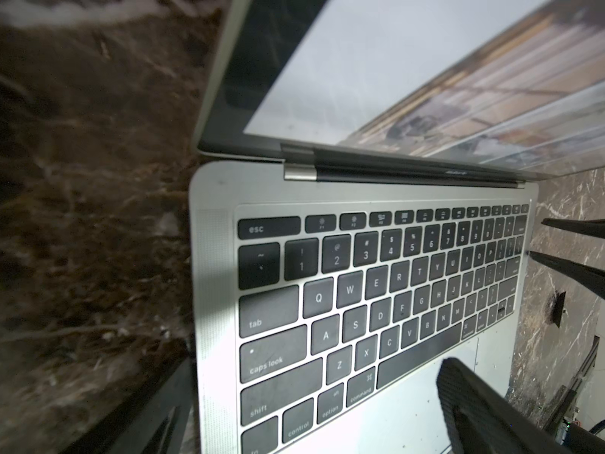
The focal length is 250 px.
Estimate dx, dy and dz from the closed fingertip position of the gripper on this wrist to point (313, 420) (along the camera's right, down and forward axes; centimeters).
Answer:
(0.1, 4.1, 3.4)

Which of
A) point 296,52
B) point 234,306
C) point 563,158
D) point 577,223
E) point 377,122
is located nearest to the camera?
point 296,52

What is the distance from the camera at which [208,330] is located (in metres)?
0.10

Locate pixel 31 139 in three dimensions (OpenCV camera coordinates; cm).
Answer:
(-7.2, -2.2, 7.1)

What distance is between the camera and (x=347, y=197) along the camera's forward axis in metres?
0.12

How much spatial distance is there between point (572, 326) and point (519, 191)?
0.41 metres

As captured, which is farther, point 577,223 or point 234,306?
point 577,223

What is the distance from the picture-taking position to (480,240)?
19.1cm

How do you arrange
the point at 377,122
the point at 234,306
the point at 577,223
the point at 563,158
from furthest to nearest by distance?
the point at 577,223 > the point at 563,158 > the point at 234,306 > the point at 377,122

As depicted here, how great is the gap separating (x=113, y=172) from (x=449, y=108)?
0.10m

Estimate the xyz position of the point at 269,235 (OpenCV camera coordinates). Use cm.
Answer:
(-1.3, 0.3, 10.4)

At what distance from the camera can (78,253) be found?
0.08 m

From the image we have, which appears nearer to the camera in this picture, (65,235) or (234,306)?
(65,235)

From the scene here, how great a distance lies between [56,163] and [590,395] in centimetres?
104.9

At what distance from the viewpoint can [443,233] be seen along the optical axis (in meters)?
0.16

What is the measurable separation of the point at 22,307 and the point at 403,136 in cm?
12.4

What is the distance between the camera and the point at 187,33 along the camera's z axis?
0.09 m

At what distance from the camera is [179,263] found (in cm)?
9.3

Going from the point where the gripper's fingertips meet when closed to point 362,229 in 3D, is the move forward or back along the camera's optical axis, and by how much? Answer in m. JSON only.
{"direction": "forward", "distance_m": 0.032}

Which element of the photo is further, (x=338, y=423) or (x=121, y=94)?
(x=338, y=423)

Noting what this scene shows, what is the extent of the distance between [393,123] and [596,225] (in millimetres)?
260

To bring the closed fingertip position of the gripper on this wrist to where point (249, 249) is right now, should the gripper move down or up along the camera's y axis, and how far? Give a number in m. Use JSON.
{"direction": "up", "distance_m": 0.042}

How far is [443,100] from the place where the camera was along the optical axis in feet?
0.21

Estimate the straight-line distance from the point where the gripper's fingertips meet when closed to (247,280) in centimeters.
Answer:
4.1

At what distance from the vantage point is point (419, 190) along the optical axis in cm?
14.6

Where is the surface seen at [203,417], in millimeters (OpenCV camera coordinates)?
(-39, 70, 102)

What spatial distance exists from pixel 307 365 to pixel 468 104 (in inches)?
4.58
